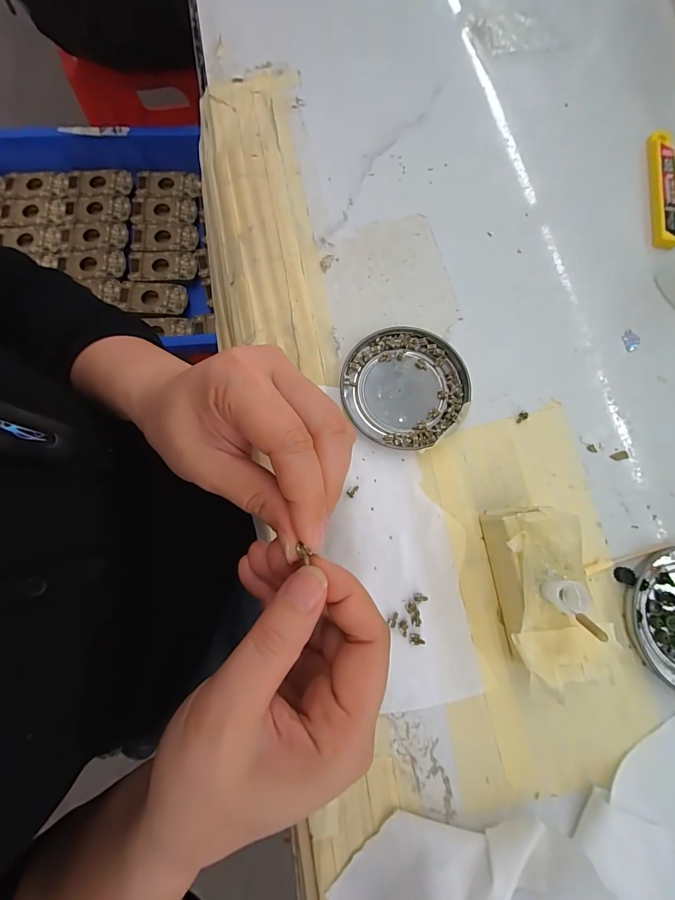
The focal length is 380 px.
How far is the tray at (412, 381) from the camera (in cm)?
24.2
